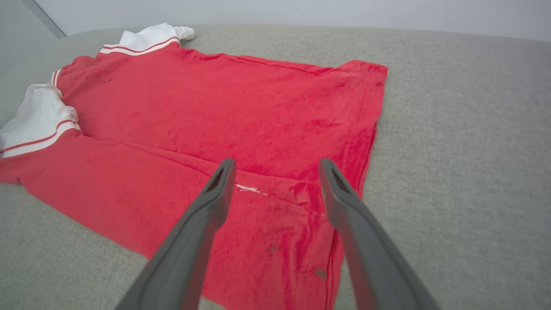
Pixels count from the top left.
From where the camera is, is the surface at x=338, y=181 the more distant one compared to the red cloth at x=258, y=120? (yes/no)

No

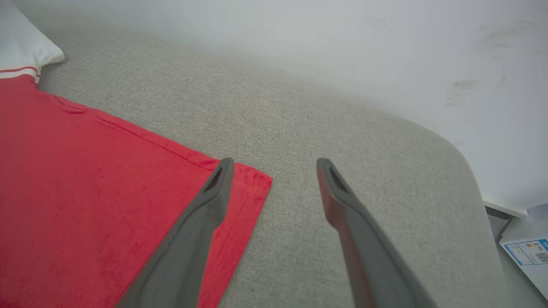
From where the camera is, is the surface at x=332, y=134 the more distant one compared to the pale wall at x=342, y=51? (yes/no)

No

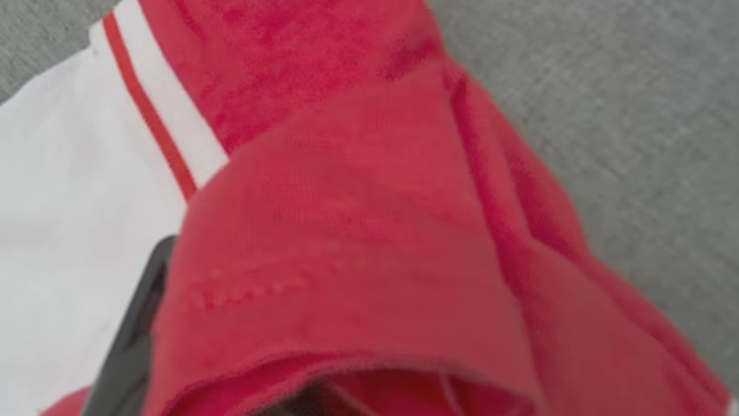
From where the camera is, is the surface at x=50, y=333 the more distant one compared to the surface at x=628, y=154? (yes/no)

No

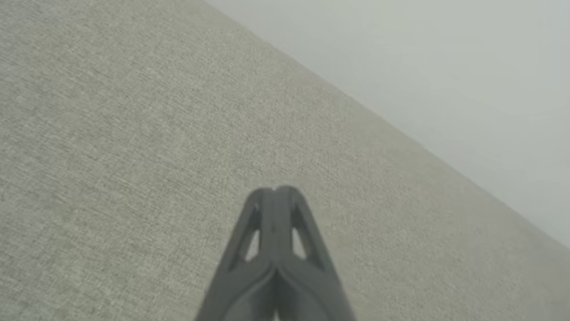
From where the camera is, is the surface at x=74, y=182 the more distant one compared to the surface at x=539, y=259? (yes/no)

No

